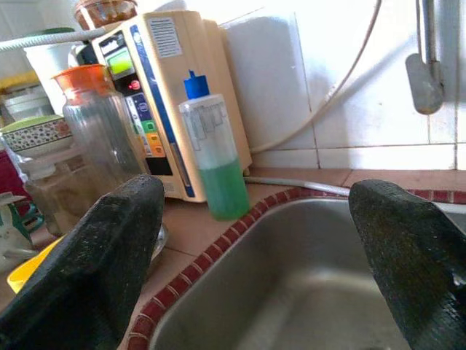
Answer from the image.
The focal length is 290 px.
Would a 30 millimeters gap between the fingers be wide enough for the green-filled bottle? -> No
Look at the yellow bowl @ [20, 275]: is the green-filled bottle to its left or its right in the photo? -> right
Which way does the yellow bowl @ [20, 275] have to go in the picture to reach the green-filled bottle? Up or down? -> up
